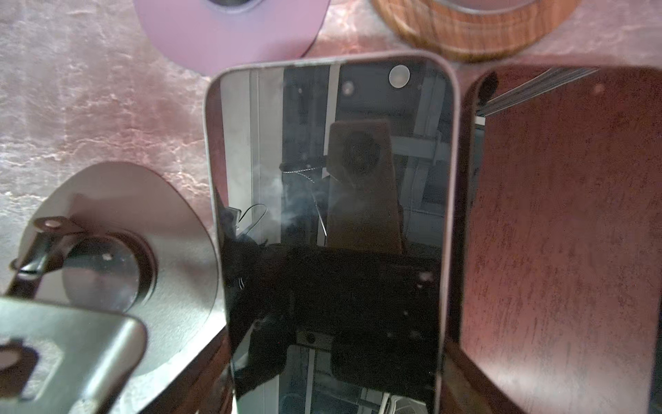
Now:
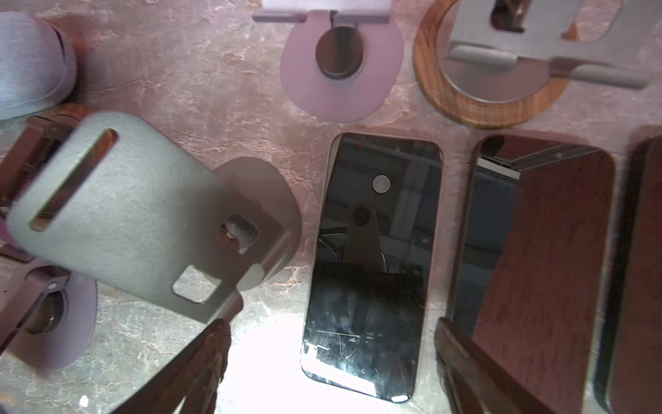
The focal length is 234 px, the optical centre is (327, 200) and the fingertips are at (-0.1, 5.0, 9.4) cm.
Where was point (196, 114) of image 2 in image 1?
[4, 100]
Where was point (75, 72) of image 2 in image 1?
out of view
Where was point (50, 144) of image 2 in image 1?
out of view
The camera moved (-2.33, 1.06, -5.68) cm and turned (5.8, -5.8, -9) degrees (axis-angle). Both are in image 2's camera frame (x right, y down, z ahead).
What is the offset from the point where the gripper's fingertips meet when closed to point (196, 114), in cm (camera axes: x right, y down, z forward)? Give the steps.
Match in image 1: (4, 100)
Lens distortion: small
With the camera's turn undone = (4, 100) rotated by (-5.8, 5.8, 9) degrees = (90, 97)
Disparity in x = 90 - 196 = -106 px
Pixels from centre = 90 - 327 = -237 px
Depth = (focal length · move right - pixels from centre · move ahead) / disparity = (234 · (-2.33) - (-237) · (-5.68)) / (-106) = (-545.22 - 1346.16) / (-106) = -1891.38 / (-106) = 17.8 cm
Right of the camera ≈ -9.9 cm
Down from the camera ≈ -6.2 cm
From the fingertips = (right, down, depth) - fingertips = (-9.9, -6.2, 17.8) - (-0.1, 5.0, 9.4) = (-9.8, -11.2, 8.4) cm
If I closed now, would that point be between the fingertips? no
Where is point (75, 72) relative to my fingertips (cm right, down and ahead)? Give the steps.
Match in image 1: out of view, so can't triangulate
Depth ≈ 18.1 cm
Right of the camera ≈ -19.6 cm
Down from the camera ≈ -9.3 cm
From the fingertips = (right, down, depth) - fingertips = (-19.6, -9.3, 18.1) - (-0.1, 5.0, 9.4) = (-19.5, -14.3, 8.7) cm
If I closed now, would that point be between the fingertips? no
